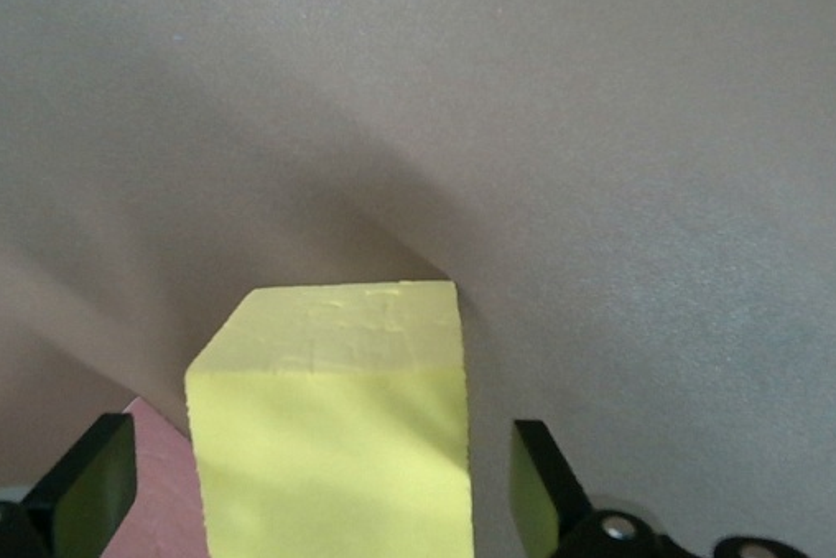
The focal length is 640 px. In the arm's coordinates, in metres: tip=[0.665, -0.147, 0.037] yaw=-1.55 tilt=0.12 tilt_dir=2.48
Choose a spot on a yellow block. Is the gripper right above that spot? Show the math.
Yellow block: at (334, 435)
Where the gripper would land: (323, 452)
Offset right in the image ≈ 0.006 m
Offset up in the image ≈ 0.017 m
Image right, in the arm's axes = (cos(yaw), sin(yaw)) = (cos(-1.55), sin(-1.55)) = (0.021, -1.000)
Image up, in the arm's axes = (-sin(yaw), cos(yaw)) = (1.000, 0.021)
Move = offset right × image right + offset up × image up = 0.006 × (0.021, -1.000) + 0.017 × (1.000, 0.021) = (0.017, -0.006) m
Goal = tip + move = (0.665, -0.147) + (0.017, -0.006) = (0.682, -0.153) m
Length of the move = √(0.017² + (-0.006)²) = 0.018 m
Lined up (within 0.02 m)? 0.018 < 0.02, so yes
